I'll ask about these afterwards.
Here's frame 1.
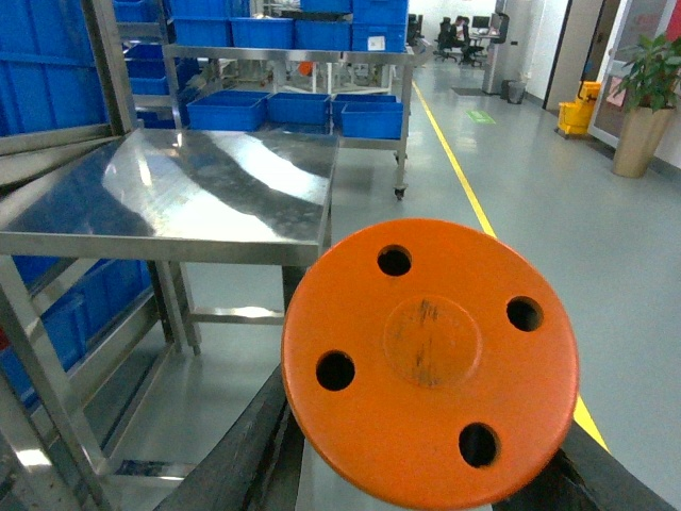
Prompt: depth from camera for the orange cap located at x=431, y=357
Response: Judging by eye, the orange cap located at x=431, y=357 is 6.5cm from the camera.

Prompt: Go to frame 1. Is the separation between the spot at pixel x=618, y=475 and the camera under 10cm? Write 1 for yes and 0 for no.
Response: 1

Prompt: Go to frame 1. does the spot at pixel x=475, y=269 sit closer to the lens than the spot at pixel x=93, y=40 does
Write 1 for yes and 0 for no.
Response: 1

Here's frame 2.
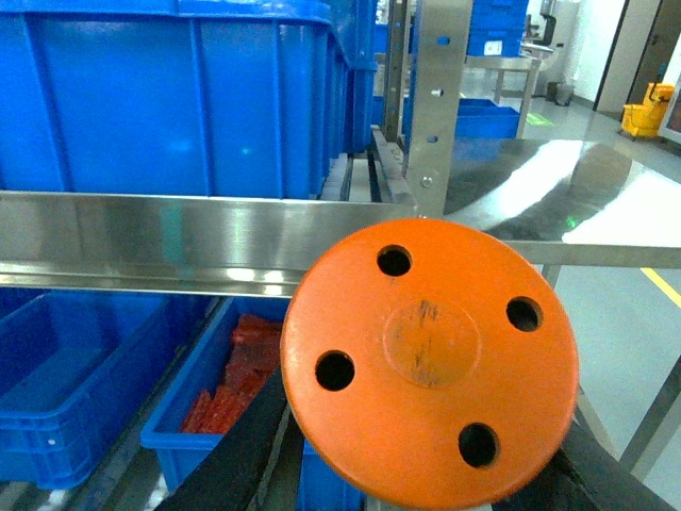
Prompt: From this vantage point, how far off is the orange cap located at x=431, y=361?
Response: Seen from the camera, the orange cap located at x=431, y=361 lies at a depth of 6.4cm.

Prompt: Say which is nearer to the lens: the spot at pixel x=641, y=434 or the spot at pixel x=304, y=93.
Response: Comparing the spot at pixel x=641, y=434 and the spot at pixel x=304, y=93, the smaller distance from the camera belongs to the spot at pixel x=304, y=93.

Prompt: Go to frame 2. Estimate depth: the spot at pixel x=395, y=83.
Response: Looking through the camera, the spot at pixel x=395, y=83 is about 102.6cm away.

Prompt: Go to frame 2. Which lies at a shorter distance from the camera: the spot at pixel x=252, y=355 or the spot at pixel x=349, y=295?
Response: Of the spot at pixel x=252, y=355 and the spot at pixel x=349, y=295, the one in front from the camera's view is the spot at pixel x=349, y=295.

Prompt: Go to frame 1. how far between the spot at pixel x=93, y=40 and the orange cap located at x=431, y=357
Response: A string stretched from the spot at pixel x=93, y=40 to the orange cap located at x=431, y=357 would measure 122.1cm.

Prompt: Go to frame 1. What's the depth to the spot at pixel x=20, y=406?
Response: Measured from the camera, the spot at pixel x=20, y=406 is 76.3cm away.

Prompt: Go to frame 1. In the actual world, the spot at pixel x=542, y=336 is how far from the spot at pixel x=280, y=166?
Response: Taking depth into account, the spot at pixel x=542, y=336 and the spot at pixel x=280, y=166 are 90.2cm apart.

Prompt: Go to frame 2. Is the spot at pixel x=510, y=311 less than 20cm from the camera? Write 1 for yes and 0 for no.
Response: 1

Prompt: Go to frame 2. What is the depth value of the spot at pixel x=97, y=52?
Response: Relative to the camera, the spot at pixel x=97, y=52 sits at a depth of 34.2cm.

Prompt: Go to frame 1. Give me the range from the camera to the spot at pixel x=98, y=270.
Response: The estimated depth of the spot at pixel x=98, y=270 from the camera is 116.2cm.

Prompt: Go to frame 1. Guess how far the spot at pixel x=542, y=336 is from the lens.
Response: The distance between the camera and the spot at pixel x=542, y=336 comes out to 6.6cm.

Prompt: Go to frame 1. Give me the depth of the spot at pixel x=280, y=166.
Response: The z-distance from the camera to the spot at pixel x=280, y=166 is 92.1cm.

